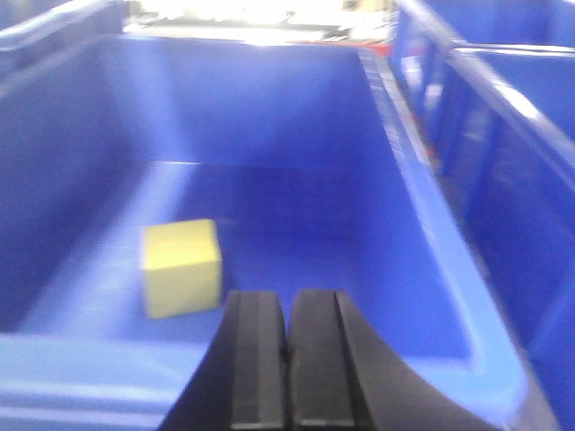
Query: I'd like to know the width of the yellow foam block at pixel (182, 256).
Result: 6.0 cm
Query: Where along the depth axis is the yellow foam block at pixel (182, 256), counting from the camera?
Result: 36.9 cm
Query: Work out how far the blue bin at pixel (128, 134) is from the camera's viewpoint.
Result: 59.0 cm
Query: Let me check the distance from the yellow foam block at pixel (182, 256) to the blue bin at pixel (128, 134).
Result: 28.6 cm
